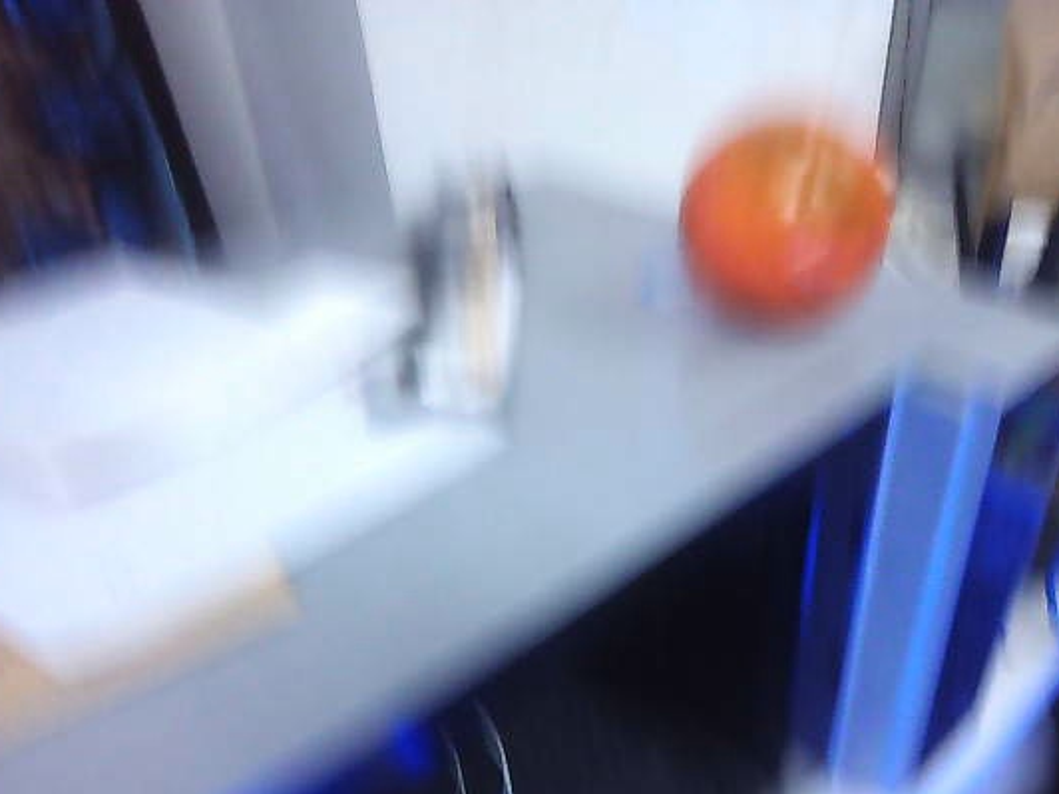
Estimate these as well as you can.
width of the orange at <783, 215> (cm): 7.2
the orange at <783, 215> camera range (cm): 30.0
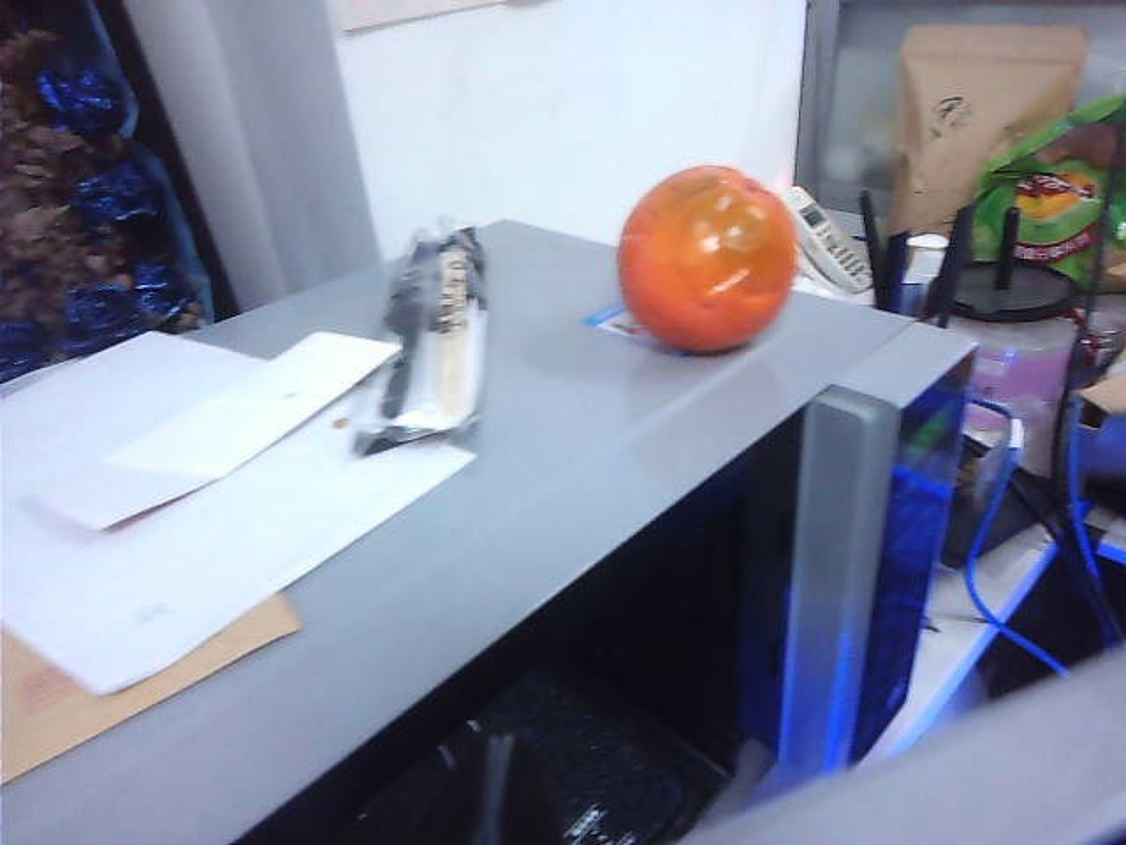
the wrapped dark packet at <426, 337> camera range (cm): 36.8
